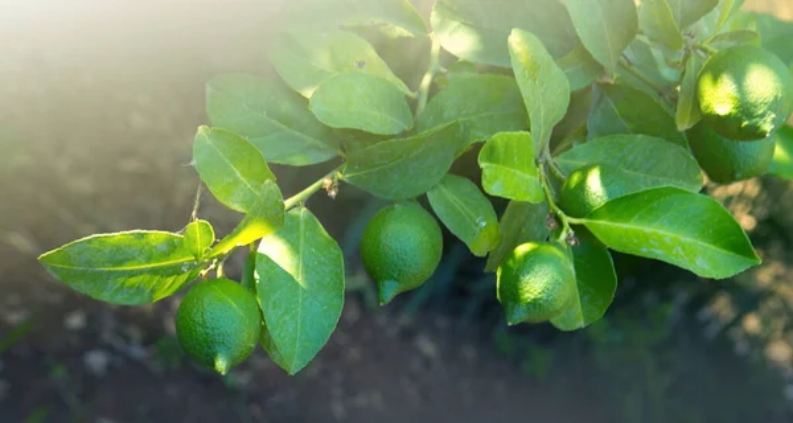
- the unripe lemon at (401, 249) width (real): 1.7 inches
- the green leaf at (674, 231) len: 3.6 inches
- depth reading for the unripe lemon at (401, 249): 24.2 inches
